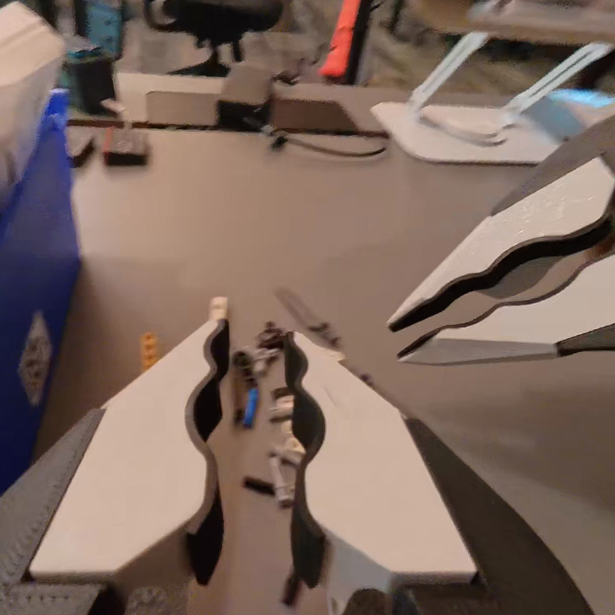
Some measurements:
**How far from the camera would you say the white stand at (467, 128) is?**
Around 59.7 centimeters.

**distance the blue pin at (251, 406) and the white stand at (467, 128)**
Around 50.8 centimeters.

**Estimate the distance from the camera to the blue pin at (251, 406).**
Around 22.7 centimeters.

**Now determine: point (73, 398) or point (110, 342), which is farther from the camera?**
Point (110, 342).

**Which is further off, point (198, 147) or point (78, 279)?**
Point (198, 147).

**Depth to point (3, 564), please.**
Around 5.4 centimeters.

